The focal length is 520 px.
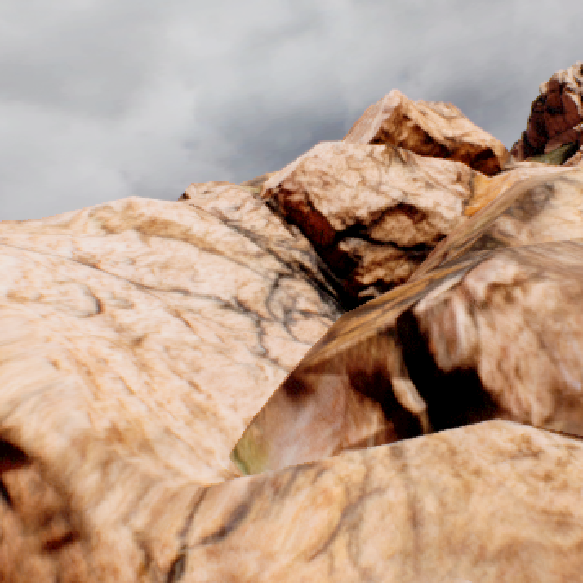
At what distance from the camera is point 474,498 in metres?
6.40

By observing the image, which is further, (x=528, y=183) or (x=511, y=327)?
(x=528, y=183)

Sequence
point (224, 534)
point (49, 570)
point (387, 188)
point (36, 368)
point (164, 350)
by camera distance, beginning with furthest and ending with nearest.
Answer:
point (387, 188) > point (164, 350) > point (36, 368) > point (49, 570) > point (224, 534)

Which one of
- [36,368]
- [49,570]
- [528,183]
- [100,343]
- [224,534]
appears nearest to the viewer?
[224,534]

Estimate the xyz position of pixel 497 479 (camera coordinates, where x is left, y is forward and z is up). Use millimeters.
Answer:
(-2571, 6572, -2284)

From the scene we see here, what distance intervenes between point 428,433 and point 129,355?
21.5 feet

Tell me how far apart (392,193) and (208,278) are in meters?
7.65

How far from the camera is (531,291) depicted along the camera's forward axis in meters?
7.31

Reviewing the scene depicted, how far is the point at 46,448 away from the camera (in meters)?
7.62

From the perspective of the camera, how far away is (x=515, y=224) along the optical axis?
1168 centimetres

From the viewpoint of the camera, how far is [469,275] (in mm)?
7539

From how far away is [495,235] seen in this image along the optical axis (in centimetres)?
1149

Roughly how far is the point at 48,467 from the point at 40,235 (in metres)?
11.0

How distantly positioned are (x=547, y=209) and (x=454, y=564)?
888cm

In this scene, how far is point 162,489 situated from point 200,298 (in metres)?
9.47

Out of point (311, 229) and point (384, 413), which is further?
point (311, 229)

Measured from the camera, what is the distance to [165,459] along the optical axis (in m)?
8.08

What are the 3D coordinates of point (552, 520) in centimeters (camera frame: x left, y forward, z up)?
(-301, 607, -258)

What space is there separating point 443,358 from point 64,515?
209 inches

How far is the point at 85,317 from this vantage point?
12.6 meters

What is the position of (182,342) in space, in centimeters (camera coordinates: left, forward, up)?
(263, 1348, -117)

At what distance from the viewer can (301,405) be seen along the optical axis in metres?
8.94

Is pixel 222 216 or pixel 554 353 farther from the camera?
pixel 222 216
